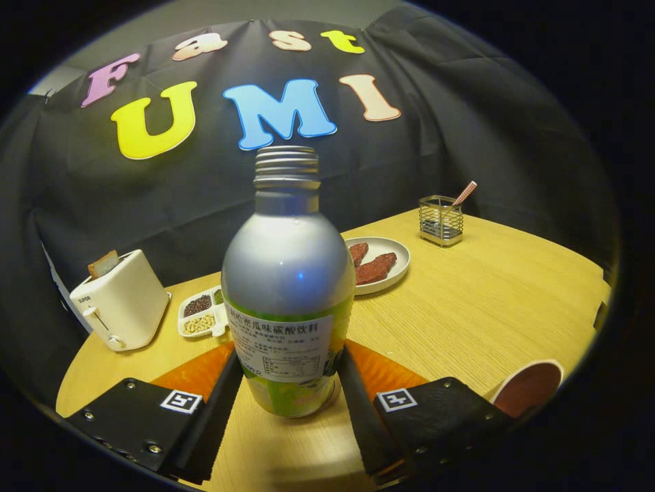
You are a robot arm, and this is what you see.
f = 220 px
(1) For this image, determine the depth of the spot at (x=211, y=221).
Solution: about 58.5 centimeters
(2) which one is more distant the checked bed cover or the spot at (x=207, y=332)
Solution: I can't spot any checked bed cover.
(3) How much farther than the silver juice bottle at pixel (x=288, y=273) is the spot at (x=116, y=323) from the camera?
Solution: about 13.5 centimeters
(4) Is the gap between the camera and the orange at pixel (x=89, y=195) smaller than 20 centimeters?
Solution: There isn't an orange in this view.
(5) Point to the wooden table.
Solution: (x=475, y=301)
